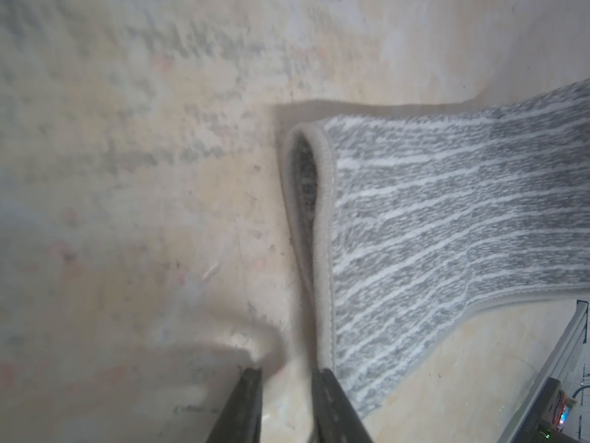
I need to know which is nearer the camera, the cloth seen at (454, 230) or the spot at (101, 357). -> The spot at (101, 357).
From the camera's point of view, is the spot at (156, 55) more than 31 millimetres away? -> Yes.
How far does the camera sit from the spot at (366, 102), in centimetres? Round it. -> ~12 centimetres.
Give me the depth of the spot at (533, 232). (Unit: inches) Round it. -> ~7 inches.
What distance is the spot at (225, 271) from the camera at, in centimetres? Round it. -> ~8 centimetres.
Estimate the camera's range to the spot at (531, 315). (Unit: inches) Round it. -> ~12 inches.
